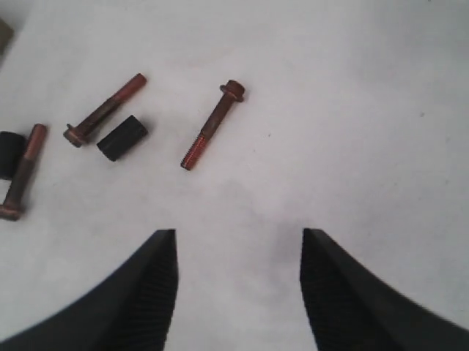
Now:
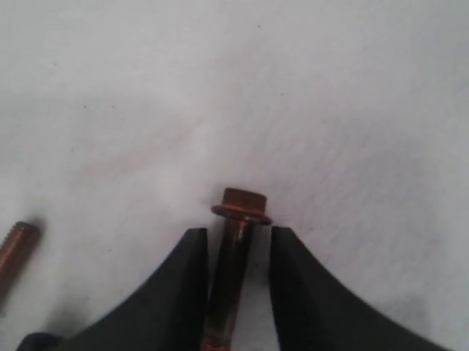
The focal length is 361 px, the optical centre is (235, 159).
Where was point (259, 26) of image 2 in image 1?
[249, 19]
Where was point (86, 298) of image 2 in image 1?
[137, 112]
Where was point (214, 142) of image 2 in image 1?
[212, 62]
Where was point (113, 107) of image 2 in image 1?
[173, 37]
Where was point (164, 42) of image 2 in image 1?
[204, 15]
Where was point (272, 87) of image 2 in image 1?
[246, 46]
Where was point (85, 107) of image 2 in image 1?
[161, 34]
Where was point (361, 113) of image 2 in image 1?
[281, 67]
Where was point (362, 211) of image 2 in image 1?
[267, 107]
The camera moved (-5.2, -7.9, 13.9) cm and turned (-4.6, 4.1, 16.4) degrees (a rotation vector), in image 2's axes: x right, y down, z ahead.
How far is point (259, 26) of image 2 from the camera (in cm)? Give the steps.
In image 1: (249, 19)
Lens distortion: small
Corrected for the turn = (249, 19) rotated by (4.6, -4.1, -16.4) degrees = (178, -10)
Disparity in x = 178 − 259 = -81 px
Pixels from centre = 178 − 235 = -57 px
Depth = (focal length × move right − pixels from centre × move ahead) / disparity = (361 × (-5.2) − (-57) × 13.9) / (-81) = (-1877.2 − (-792.3)) / (-81) = -1084.9 / (-81) = 13.4 cm
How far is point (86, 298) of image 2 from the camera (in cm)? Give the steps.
In image 1: (137, 112)
Lens distortion: small
Corrected for the turn = (137, 112) rotated by (4.6, -4.1, -16.4) degrees = (94, 116)
Disparity in y = 116 − 298 = -182 px
Pixels from centre = 116 − 159 = -43 px
Depth = (focal length × move down − pixels from centre × move ahead) / disparity = (361 × (-7.9) − (-43) × 13.9) / (-182) = (-2851.9 − (-597.7)) / (-182) = -2254.2 / (-182) = 12.4 cm
